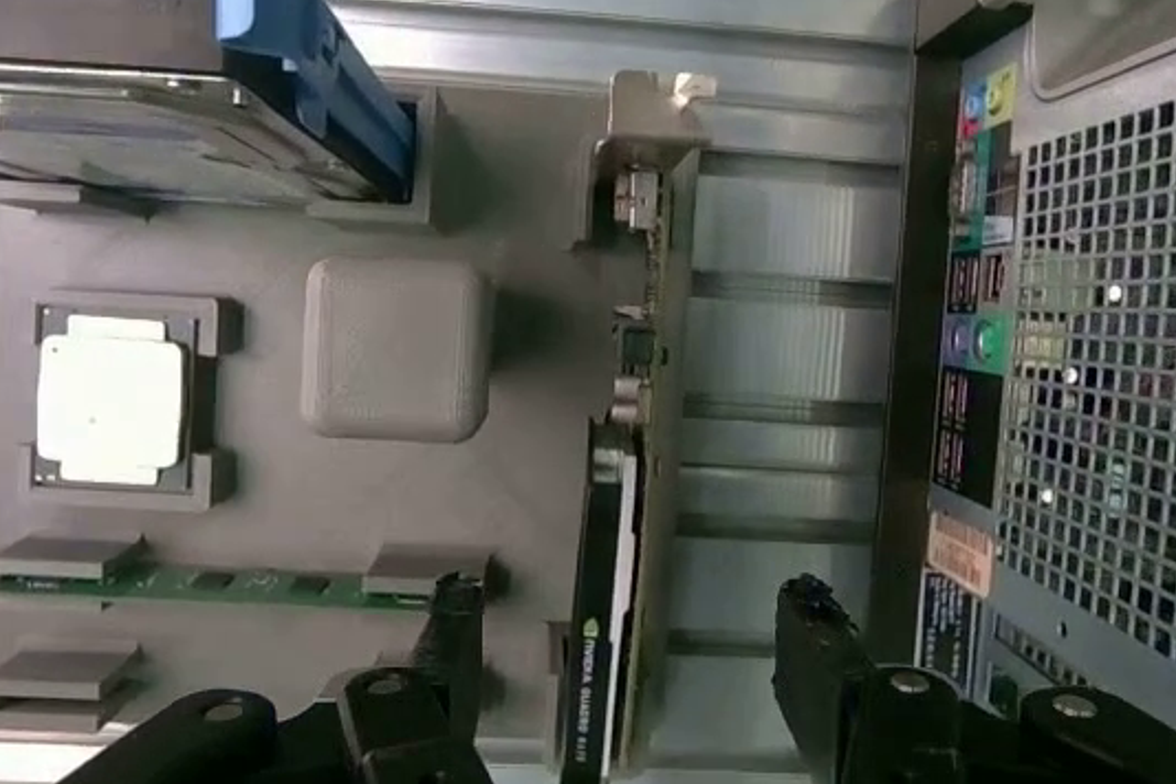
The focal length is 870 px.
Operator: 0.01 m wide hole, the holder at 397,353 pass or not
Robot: No
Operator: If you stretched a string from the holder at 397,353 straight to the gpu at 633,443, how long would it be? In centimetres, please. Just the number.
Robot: 8.5
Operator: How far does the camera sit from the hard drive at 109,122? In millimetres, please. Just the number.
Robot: 150
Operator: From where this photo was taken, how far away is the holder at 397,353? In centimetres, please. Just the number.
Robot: 13.6
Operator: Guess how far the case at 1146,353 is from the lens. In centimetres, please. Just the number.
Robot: 18.1
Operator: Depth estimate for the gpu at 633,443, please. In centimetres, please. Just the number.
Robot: 20.8
